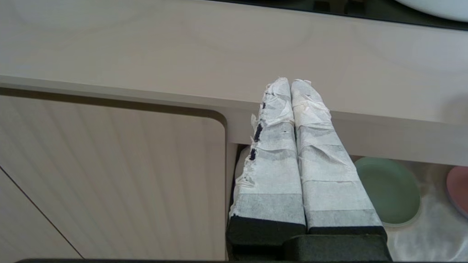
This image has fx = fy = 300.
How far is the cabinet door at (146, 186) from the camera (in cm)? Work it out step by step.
True size ≈ 38.2 cm
Endpoints: (7, 172), (223, 194)
Size in the image = √((223 - 7)² + (194 - 172)²) = 217 px
Distance from the camera = focal length × true size / size in the image = 300 × 38.2 / 217 = 52.8 cm
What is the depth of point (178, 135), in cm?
43.6
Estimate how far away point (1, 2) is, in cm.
50.6
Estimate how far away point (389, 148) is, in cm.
45.7
